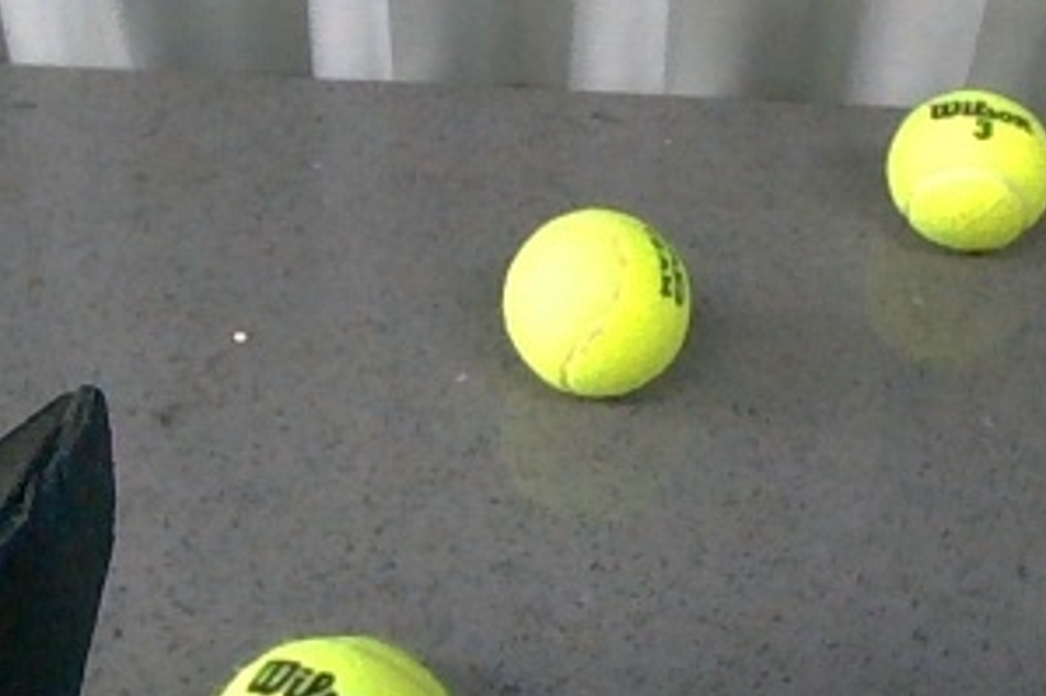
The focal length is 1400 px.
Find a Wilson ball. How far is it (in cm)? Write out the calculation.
Position in the image: (970, 155)
Edges: (896, 133), (1043, 206)
Apparent size = √((1043 − 896)² + (206 − 133)²) = 164 px
Physical size ≈ 6.7 cm
Depth = focal length × physical size ÷ apparent size = 1400 × 6.7 ÷ 164 = 57.2 cm
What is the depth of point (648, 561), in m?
0.45
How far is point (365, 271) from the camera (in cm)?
56.8
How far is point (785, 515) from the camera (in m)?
0.47
